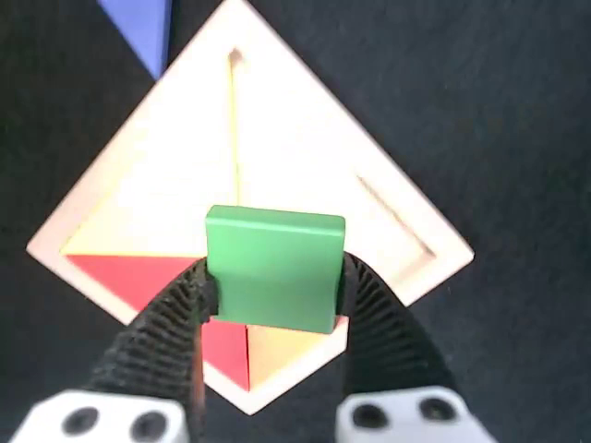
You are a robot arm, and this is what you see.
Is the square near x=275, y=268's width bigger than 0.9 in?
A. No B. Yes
B
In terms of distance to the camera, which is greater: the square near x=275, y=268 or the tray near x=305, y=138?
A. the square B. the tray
B
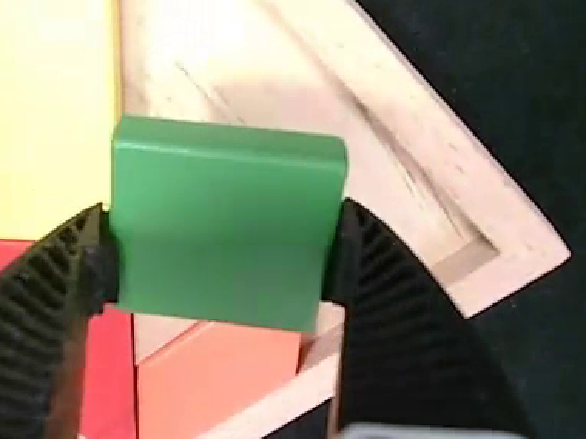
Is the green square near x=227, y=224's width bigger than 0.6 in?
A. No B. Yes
B
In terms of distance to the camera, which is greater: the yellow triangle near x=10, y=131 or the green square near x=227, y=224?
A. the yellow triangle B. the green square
A
